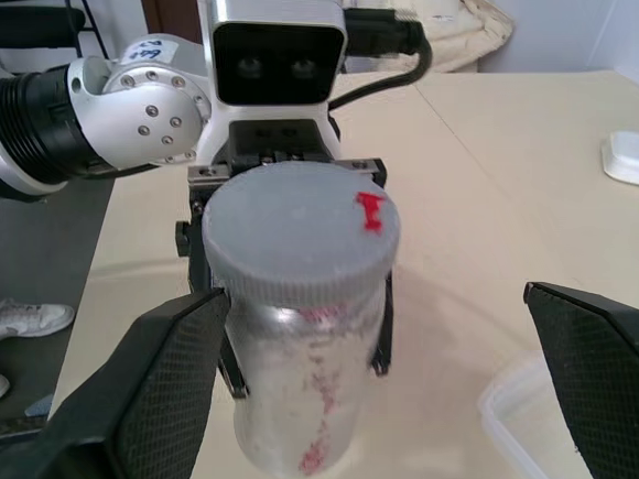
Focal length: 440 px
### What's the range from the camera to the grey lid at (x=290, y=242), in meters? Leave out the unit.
0.100

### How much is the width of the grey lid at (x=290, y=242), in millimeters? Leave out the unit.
47

